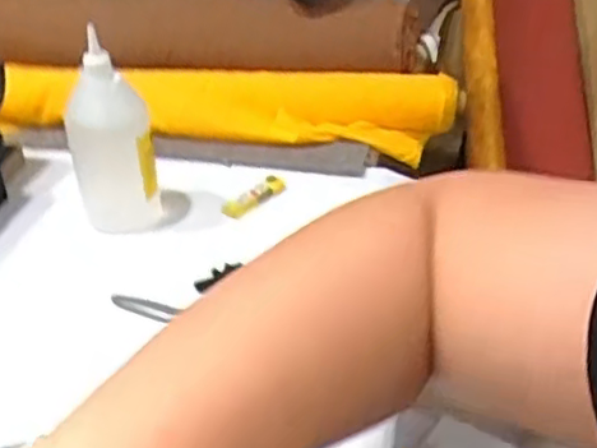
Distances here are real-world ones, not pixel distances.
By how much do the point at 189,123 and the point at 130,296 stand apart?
12.39 inches

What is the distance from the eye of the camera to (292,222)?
829mm

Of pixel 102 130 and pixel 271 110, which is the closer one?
pixel 102 130

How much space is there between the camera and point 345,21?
0.962 m

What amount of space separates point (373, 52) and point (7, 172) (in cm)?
45.5

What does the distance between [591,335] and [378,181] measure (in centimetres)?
62.1

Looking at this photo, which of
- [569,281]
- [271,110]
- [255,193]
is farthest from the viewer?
[271,110]

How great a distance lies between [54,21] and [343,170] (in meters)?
0.420

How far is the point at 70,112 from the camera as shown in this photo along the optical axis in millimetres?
737

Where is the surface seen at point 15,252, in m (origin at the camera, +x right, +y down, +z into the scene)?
(-0.288, 0.029, 0.819)

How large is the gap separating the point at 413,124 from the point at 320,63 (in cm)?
18.1

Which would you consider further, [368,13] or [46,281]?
[368,13]

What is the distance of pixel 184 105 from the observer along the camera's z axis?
94.8 centimetres

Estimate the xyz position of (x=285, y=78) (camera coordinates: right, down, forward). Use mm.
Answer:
(-15, -163, 919)

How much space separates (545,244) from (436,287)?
46 millimetres

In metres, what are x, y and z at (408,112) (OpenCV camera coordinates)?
(0.127, -0.127, 0.941)

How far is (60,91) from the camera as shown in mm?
935

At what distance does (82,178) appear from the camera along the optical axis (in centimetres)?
77.8

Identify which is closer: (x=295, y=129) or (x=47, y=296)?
(x=47, y=296)

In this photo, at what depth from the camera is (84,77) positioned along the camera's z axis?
0.718 meters

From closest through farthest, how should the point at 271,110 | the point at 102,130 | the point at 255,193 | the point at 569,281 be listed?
the point at 569,281 < the point at 102,130 < the point at 255,193 < the point at 271,110

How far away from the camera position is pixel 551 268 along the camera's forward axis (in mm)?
317

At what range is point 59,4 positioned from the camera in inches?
39.26
